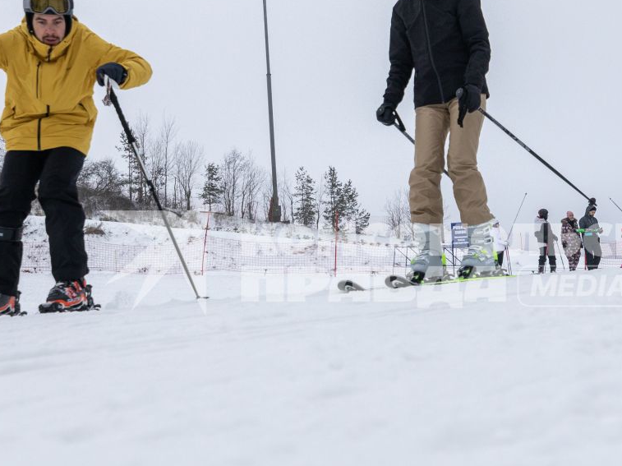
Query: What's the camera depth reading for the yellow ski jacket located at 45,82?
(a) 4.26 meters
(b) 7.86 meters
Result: a
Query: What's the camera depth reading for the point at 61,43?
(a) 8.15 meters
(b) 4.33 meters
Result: b
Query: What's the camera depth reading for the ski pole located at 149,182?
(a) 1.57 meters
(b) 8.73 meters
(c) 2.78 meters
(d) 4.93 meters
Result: d
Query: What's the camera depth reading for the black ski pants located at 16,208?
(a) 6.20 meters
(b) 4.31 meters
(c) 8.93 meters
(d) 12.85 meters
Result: b
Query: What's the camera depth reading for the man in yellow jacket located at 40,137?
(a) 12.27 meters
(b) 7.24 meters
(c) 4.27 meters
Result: c
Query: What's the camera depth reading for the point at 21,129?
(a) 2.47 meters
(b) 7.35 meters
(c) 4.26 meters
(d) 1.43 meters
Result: c
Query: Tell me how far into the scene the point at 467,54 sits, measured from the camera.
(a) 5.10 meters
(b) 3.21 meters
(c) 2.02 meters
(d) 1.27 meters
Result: a
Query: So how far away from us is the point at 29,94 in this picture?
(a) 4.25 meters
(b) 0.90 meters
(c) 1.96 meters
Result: a
